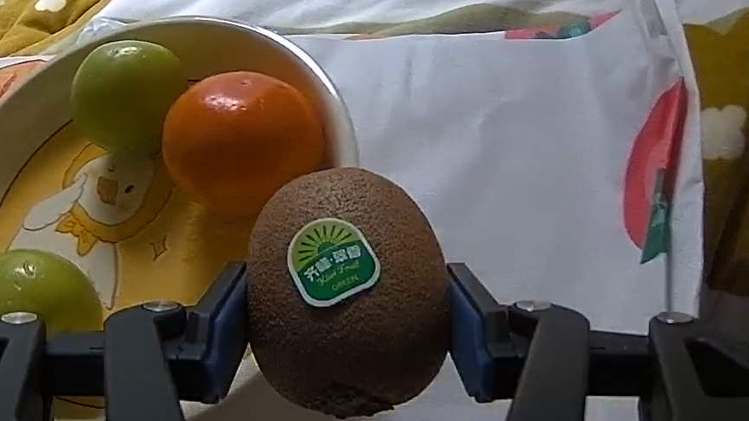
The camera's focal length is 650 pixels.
Which is it for the orange located at (238, 135) to reach the brown kiwi: farther from the camera, or closer to it?
1) closer
2) farther

1

Would the gripper, opening to 2 inches, be too small for the brown kiwi?
1) Yes
2) No

2

If the brown kiwi stays put, which way does the orange located at (238, 135) go to reach it, right or left?
1) left
2) right

2

